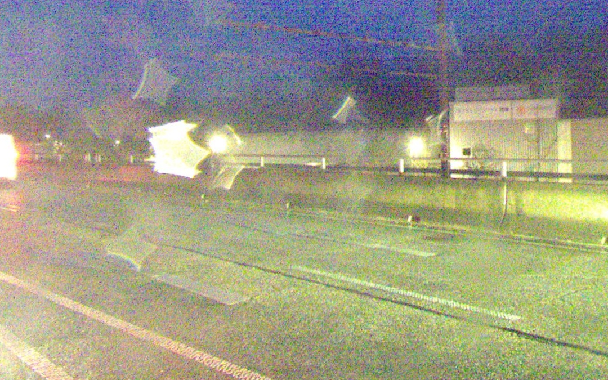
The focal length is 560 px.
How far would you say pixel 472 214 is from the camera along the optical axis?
905 centimetres

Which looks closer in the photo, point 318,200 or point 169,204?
point 318,200

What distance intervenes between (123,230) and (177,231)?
0.90m

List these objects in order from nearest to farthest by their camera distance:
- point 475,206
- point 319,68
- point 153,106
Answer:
point 475,206
point 319,68
point 153,106

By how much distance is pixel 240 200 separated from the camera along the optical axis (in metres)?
14.0

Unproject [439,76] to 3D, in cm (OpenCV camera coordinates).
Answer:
(726, -588, 2912)

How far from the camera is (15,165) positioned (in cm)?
2082

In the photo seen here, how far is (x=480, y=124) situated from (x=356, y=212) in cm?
4092

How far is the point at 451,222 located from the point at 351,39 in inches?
657

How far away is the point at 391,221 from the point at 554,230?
3.19m

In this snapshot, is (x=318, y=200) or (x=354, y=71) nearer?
(x=318, y=200)

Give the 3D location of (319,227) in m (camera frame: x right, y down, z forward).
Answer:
(0.30, 0.63, 9.97)

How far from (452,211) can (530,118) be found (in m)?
42.3

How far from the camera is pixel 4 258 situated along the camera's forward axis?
8252mm

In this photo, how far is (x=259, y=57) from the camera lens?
21.2 meters

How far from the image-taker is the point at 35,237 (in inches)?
397

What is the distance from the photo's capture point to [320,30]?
2317 centimetres

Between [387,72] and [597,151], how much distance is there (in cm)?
2311

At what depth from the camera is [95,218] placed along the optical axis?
1248 cm

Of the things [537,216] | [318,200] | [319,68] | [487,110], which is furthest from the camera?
[487,110]

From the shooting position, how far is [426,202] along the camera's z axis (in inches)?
387

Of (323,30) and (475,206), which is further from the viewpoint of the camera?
(323,30)

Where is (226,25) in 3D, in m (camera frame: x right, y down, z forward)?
(-2.72, -5.68, 20.06)
